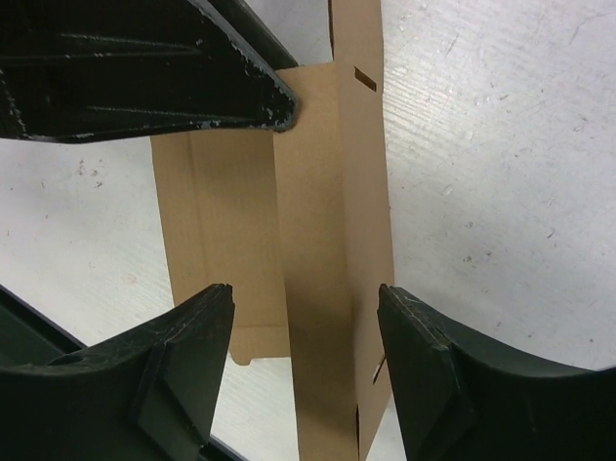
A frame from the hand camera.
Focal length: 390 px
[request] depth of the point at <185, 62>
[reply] 10.9 centimeters
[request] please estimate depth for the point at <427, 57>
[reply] 19.0 centimeters
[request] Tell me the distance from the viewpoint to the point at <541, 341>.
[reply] 19.9 centimeters
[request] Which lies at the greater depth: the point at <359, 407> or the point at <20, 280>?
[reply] The point at <20, 280>
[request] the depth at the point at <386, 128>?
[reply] 20.1 centimeters
